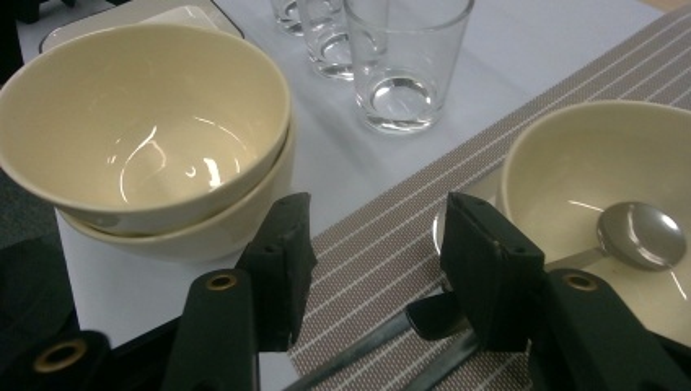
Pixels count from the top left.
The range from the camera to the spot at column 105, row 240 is 14.9 cm.
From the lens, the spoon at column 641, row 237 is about 17.2 cm away.
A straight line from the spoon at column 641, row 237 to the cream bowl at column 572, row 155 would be 5.0 cm long.
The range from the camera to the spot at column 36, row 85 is 16.4 cm.
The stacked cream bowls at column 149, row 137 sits 20.8 cm from the camera.
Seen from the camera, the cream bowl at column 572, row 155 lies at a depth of 18.0 cm.
